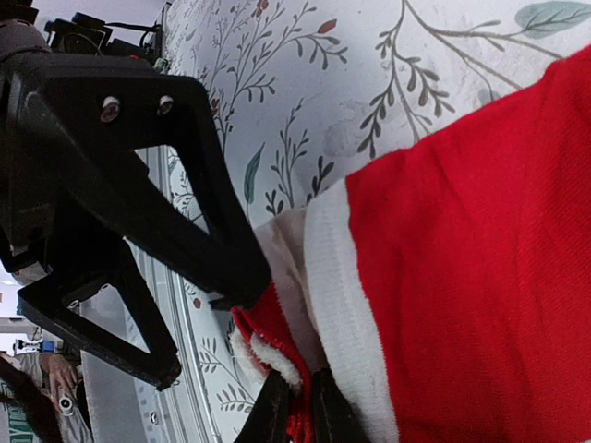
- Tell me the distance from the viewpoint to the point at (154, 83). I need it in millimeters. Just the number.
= 82
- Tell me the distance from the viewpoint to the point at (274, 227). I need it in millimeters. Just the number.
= 110
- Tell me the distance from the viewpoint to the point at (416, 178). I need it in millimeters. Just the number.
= 79
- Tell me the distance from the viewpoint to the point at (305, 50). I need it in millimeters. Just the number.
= 133
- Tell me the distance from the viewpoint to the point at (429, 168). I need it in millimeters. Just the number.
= 77
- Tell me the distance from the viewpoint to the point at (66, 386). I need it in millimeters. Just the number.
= 637
